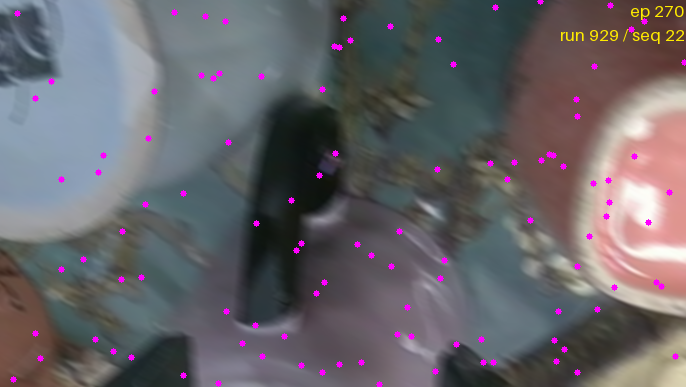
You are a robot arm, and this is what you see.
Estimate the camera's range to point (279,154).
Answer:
In camera coordinates, point (279,154) has a depth of 0.197 m.
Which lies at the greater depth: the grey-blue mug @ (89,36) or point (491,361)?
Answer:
Given the grey-blue mug @ (89,36) and point (491,361), the farther one from the lens is point (491,361).
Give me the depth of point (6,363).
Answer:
The image puts point (6,363) at a depth of 0.259 m.
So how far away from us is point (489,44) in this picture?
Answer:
In camera coordinates, point (489,44) has a depth of 0.223 m.
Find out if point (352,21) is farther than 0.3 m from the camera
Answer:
No.
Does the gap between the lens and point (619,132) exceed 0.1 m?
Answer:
Yes.
